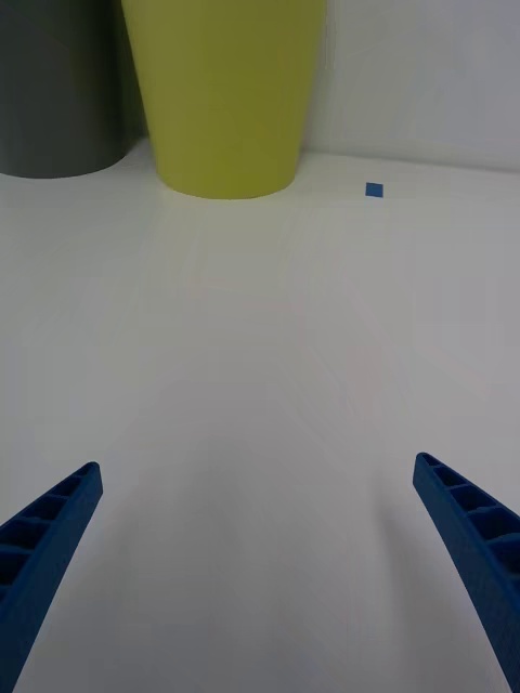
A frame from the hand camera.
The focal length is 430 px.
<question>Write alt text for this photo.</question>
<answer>Blue gripper fingers reach over a white surface with a yellow-green container, a dark gray container and a small blue square near the back.</answer>
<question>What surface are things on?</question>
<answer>They are on a smooth, plain white surface.</answer>
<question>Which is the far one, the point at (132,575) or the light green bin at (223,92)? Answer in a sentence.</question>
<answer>The farther one is the light green bin at (223,92).</answer>
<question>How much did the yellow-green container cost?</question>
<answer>Can't tell from the photo.</answer>
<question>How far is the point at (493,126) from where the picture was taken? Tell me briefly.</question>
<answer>Roughly 50.8 centimeters from the viewpoint.</answer>
